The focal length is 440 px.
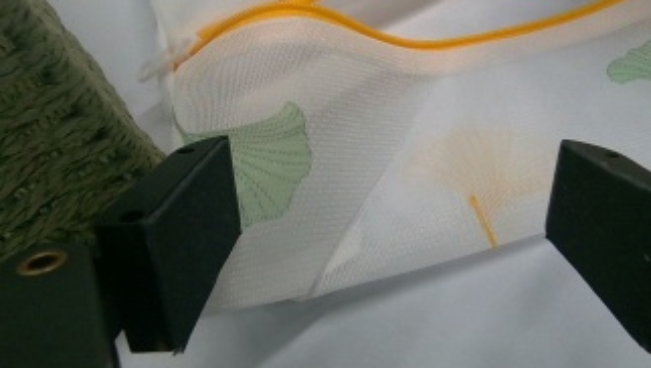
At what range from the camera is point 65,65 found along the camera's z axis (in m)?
0.095

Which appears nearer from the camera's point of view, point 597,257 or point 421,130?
point 597,257

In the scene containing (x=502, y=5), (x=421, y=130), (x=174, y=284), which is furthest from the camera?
(x=502, y=5)

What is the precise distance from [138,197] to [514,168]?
0.109m

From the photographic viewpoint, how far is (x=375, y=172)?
0.448 feet

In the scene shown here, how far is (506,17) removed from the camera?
16.7cm

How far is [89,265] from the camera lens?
0.230ft

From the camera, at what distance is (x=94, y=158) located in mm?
115

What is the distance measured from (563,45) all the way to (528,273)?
0.305 feet

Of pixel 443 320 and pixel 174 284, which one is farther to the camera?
pixel 443 320

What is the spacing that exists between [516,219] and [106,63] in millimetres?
160

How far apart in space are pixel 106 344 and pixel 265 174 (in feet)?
0.270

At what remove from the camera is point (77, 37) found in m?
0.183

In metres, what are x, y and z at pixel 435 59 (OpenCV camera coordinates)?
(0.041, -0.046, 0.158)

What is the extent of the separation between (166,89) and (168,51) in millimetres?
19

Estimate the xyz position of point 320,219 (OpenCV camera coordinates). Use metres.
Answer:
(-0.001, 0.010, 0.130)

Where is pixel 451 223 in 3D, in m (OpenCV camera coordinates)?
(0.038, 0.012, 0.128)

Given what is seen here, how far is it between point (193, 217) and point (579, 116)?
0.424 ft

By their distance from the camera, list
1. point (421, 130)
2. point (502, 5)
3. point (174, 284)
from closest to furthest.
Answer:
point (174, 284) → point (421, 130) → point (502, 5)

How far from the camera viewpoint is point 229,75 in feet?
0.517

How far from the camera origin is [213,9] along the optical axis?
0.589ft

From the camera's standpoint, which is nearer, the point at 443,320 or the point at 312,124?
the point at 443,320

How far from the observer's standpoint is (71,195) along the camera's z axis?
11.9 cm
